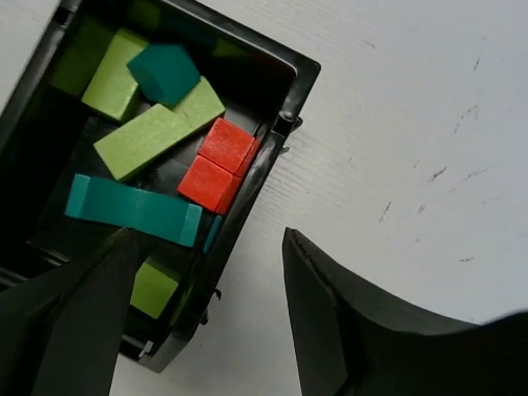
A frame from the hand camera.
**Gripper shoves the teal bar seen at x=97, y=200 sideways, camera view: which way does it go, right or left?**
Left.

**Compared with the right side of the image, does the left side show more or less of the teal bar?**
More.

